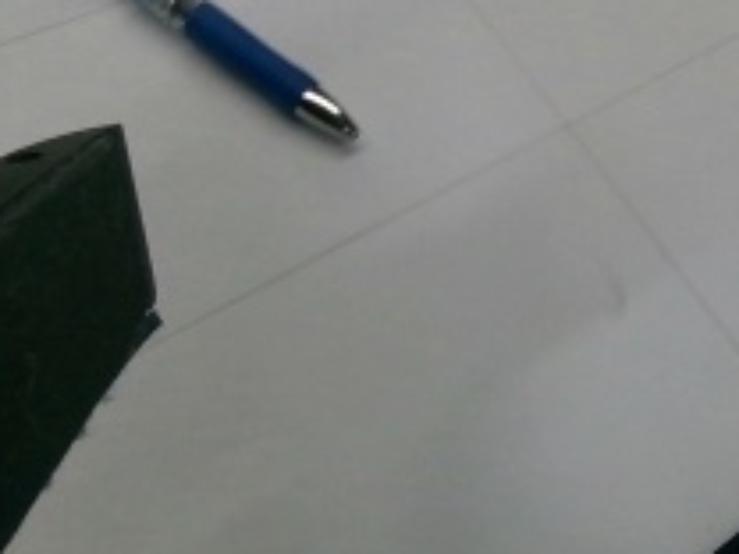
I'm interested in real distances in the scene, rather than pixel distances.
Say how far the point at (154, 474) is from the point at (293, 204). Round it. distance from the point at (154, 474) to the point at (293, 204) is roughly 0.07 meters
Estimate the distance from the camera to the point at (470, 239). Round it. Relative to the camera, the point at (470, 239) sits at a depth of 0.19 meters.
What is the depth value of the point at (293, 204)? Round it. The point at (293, 204) is at a depth of 0.20 meters.
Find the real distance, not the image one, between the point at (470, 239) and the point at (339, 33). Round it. The point at (339, 33) lies at a distance from the point at (470, 239) of about 0.07 meters.
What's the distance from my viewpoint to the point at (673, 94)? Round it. In camera coordinates, the point at (673, 94) has a depth of 0.21 meters.
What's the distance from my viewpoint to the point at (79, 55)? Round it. In camera coordinates, the point at (79, 55) has a depth of 0.21 meters.
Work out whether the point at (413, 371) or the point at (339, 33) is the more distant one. Between the point at (413, 371) and the point at (339, 33), the object deeper in the scene is the point at (339, 33).
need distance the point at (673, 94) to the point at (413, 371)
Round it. The segment joining the point at (673, 94) and the point at (413, 371) has a length of 0.11 meters.
